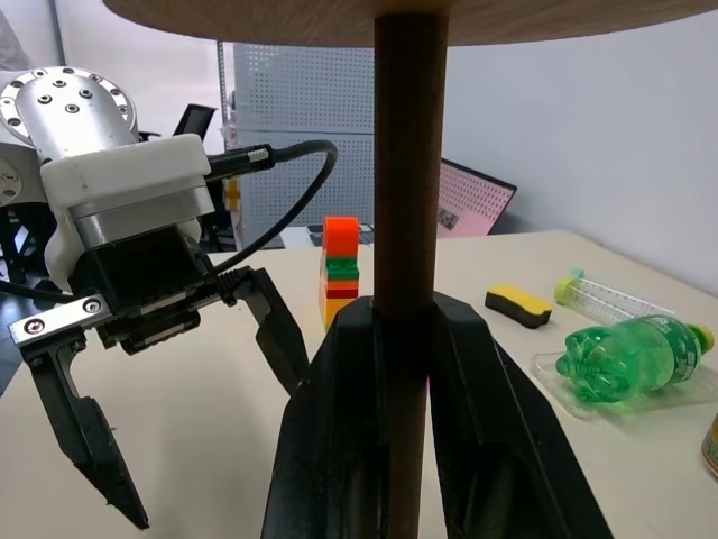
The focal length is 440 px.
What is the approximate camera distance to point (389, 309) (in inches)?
3.34

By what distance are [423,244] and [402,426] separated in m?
0.038

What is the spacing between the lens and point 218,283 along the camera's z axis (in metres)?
0.188

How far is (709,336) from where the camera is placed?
0.389m

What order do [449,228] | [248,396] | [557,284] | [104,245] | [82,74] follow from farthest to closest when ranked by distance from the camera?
[449,228], [557,284], [248,396], [82,74], [104,245]

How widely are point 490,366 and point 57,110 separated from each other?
0.617 feet

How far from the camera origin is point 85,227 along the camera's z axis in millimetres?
142

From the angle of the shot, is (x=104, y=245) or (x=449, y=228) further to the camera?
(x=449, y=228)

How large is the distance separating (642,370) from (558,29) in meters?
0.307

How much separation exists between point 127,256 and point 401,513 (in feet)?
0.404

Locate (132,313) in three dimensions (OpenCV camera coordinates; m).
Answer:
(-0.080, 0.016, 0.159)

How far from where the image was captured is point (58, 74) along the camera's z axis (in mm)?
185

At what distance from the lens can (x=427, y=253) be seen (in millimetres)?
83

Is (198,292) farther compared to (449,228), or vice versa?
(449,228)

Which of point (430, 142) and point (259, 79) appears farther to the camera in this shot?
point (259, 79)

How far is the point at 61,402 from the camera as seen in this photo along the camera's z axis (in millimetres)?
149

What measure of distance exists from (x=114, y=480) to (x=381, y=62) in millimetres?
152

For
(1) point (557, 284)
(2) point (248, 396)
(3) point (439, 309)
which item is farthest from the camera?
(1) point (557, 284)

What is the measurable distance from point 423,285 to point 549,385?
32.4 cm

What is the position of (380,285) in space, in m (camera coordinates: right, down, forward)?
(0.005, 0.003, 0.085)

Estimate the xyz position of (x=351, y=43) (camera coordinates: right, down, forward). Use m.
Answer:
(0.000, -0.049, 0.096)

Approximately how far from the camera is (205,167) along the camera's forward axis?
0.506 ft

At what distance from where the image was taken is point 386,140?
0.078 meters
